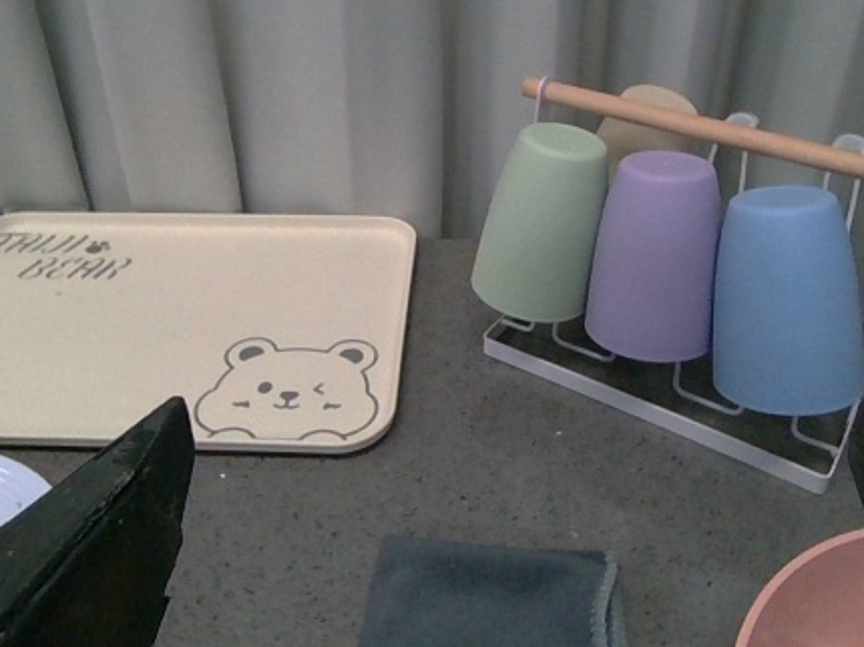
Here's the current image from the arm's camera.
How far must the end effector travel sideways and vertically to aim directly at the pink bowl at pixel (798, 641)?
1. 13 cm left / 21 cm down
2. 13 cm right / 21 cm down
3. 13 cm left / 21 cm up
4. 13 cm right / 21 cm up
2
Need the left-right offset of the cup rack at pixel (674, 398) wrt the fingertips.
1. 13 cm right
2. 13 cm left
1
How far forward must the end effector still travel before its fingertips come level with the cup rack at pixel (674, 398)?
1. 8 cm
2. 19 cm
3. 30 cm
4. 13 cm
3
In this camera frame, is the grey cloth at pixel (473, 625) above or below where the gripper is pointing, i.e. should it move up or down?
1. down
2. up
1
